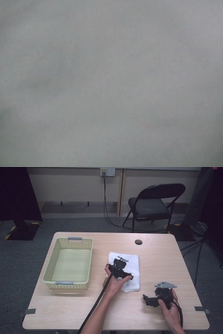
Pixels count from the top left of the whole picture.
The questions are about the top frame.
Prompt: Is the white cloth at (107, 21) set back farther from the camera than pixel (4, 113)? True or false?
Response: True.

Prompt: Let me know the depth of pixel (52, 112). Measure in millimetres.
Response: Its depth is about 88 millimetres.

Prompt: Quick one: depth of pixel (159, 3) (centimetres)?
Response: About 11.4 centimetres.

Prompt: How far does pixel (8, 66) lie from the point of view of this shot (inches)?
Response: The camera is 3.6 inches from pixel (8, 66).

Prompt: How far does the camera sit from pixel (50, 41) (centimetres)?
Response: Somewhere near 10.6 centimetres.

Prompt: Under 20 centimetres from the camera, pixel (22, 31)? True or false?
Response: True.

